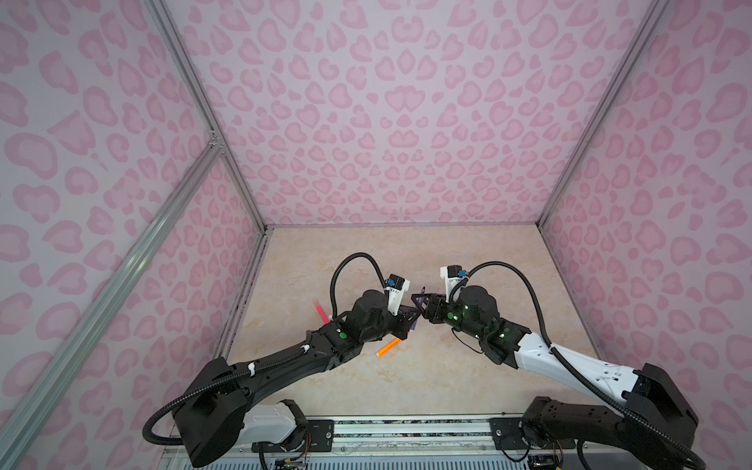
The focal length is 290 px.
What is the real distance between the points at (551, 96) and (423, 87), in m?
0.386
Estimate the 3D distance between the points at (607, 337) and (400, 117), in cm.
95.0
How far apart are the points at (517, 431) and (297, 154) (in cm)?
105.9
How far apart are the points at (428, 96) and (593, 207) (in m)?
0.659
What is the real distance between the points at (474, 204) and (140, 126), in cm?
106.6
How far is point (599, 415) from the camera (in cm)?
52.3
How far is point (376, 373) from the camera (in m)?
0.854
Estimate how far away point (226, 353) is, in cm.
91.2
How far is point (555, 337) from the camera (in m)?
0.925
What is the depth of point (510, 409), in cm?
79.1
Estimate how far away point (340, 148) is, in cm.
100.5
